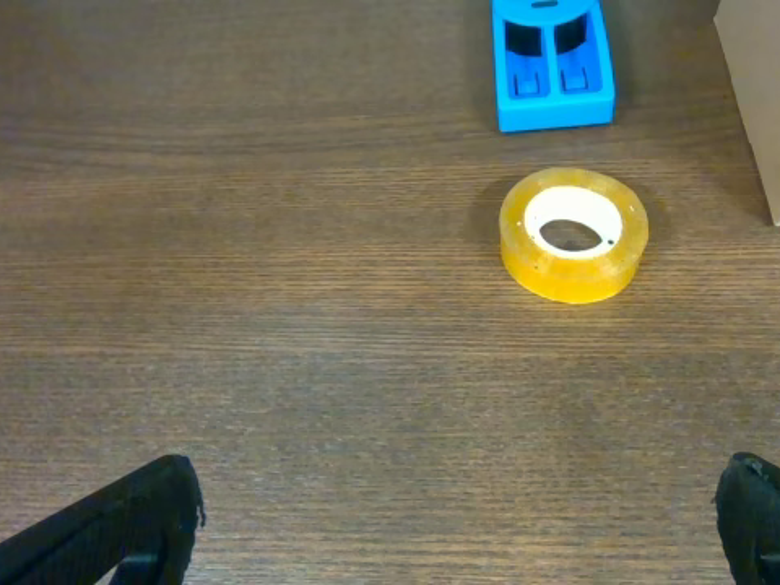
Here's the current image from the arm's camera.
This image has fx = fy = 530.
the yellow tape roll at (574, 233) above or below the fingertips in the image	above
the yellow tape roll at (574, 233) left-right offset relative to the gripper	right by 4.6 centimeters
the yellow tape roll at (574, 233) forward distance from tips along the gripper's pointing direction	14.0 centimeters
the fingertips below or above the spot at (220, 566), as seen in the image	above
